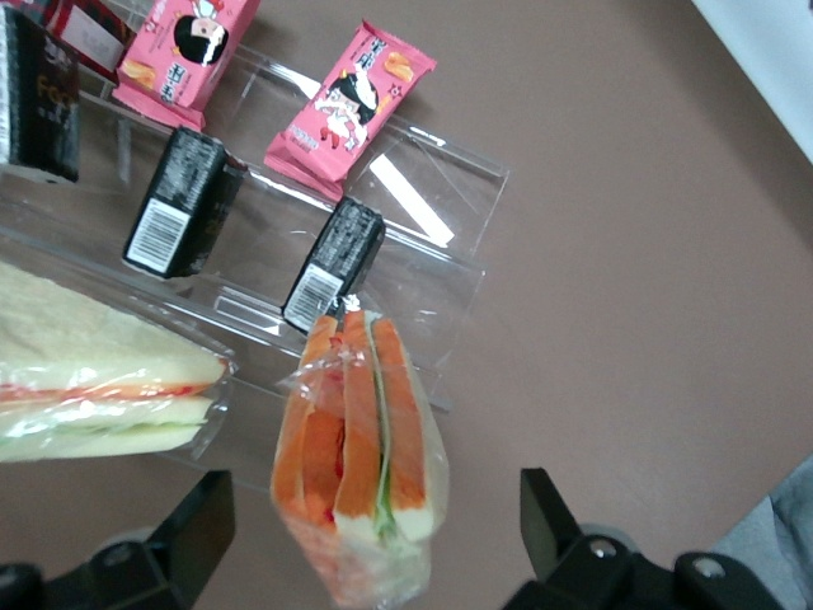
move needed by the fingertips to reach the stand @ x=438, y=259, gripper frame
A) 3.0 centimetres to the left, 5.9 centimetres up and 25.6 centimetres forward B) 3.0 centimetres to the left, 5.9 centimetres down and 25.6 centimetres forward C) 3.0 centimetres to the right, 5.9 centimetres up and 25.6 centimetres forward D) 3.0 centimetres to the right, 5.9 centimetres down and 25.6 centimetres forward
C
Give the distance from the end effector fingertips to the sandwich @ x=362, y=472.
0.7 centimetres
